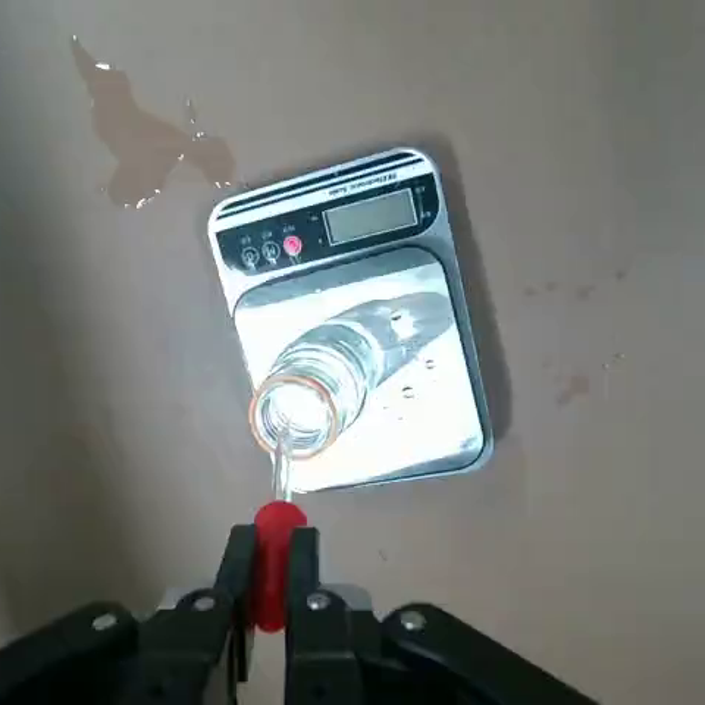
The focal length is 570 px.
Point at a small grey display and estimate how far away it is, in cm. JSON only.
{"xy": [384, 213], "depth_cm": 33.7}
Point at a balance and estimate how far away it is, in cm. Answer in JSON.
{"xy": [338, 268], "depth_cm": 34.5}
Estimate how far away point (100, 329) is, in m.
0.427
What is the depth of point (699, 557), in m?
0.364
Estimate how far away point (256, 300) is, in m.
0.358
